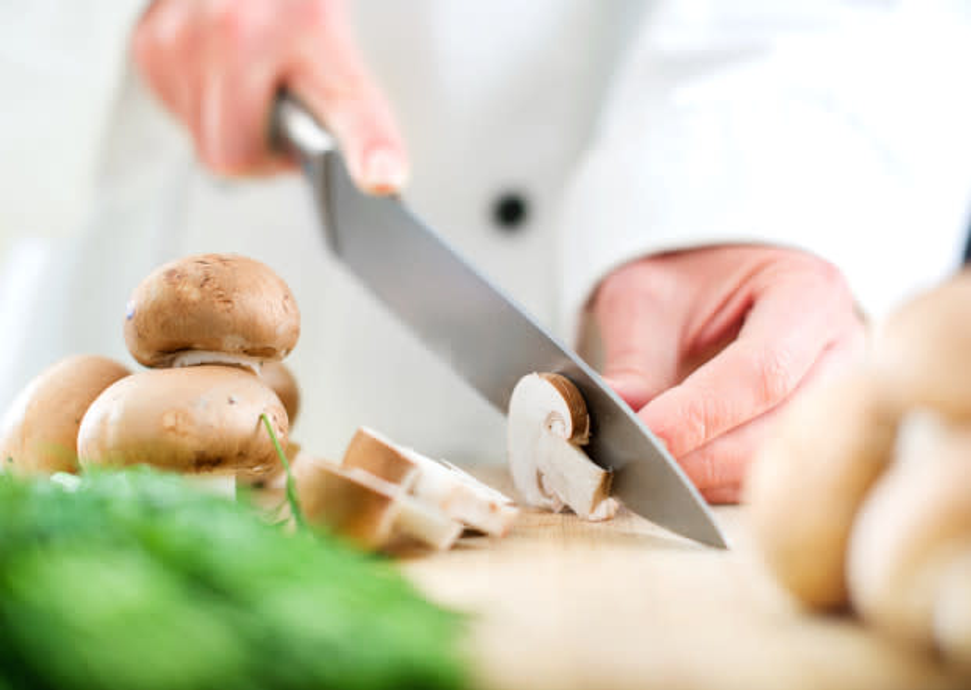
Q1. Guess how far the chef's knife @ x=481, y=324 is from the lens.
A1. Approximately 46.6 centimetres.

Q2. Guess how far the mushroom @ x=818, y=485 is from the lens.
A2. Approximately 30.5 centimetres.

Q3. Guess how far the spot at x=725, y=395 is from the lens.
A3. Approximately 43.6 centimetres.

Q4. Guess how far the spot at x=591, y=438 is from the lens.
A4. Approximately 41.8 centimetres.

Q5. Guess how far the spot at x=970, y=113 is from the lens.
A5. Approximately 56.6 centimetres.

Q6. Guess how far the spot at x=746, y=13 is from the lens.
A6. Approximately 59.7 centimetres.

